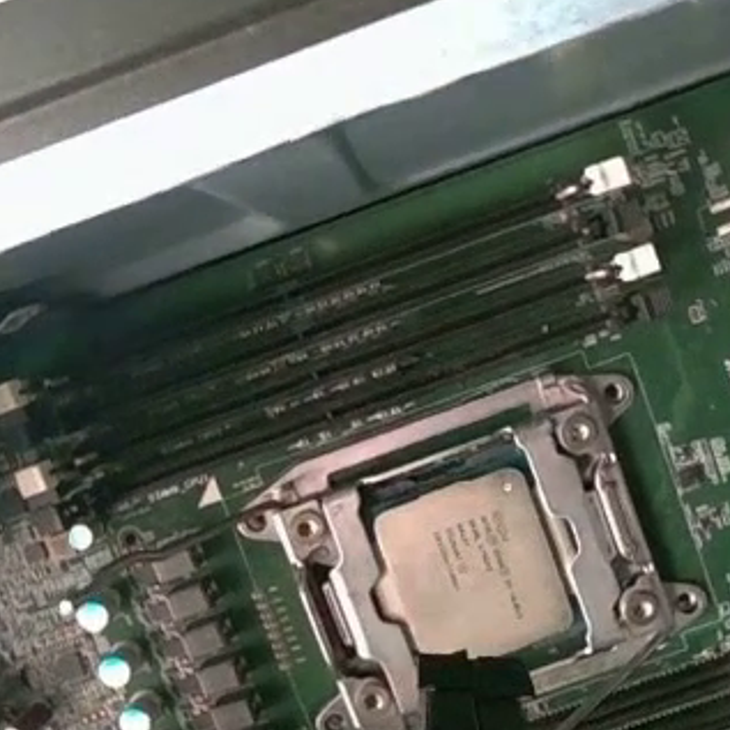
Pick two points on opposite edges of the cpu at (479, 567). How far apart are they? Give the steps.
Physical size ~ 4.4 cm
Opposite edges: (378, 601), (549, 545)
Apparent size = sqrt((549 - 378)**2 + (601 - 545)**2) = 180 px
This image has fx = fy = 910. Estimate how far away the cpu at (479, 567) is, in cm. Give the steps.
Distance from the camera = focal length * physical size / apparent size = 910 * 4.4 / 180 = 22.2 cm
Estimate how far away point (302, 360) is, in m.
0.227
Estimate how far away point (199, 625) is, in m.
0.228
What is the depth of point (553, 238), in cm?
22.0
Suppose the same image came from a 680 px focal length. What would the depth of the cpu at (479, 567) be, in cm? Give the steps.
Distance from the camera = focal length * physical size / apparent size = 680 * 4.4 / 180 = 16.6 cm
